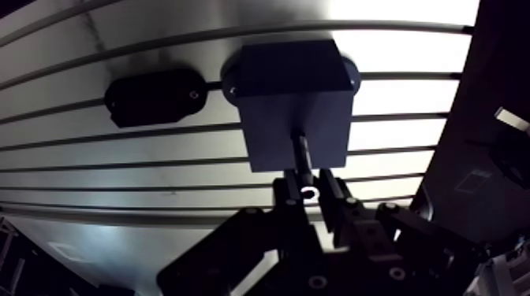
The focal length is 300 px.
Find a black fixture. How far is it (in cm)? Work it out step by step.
Position in the image: (154, 95)
Opposite edges: (152, 72), (160, 123)
Apparent size = √((160 - 152)² + (123 - 72)²) = 52 px
Real size ≈ 4.7 cm
Depth = focal length × real size / apparent size = 300 × 4.7 / 52 = 27.1 cm
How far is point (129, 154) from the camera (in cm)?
33.7
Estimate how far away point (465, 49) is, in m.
0.213
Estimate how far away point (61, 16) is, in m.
0.212
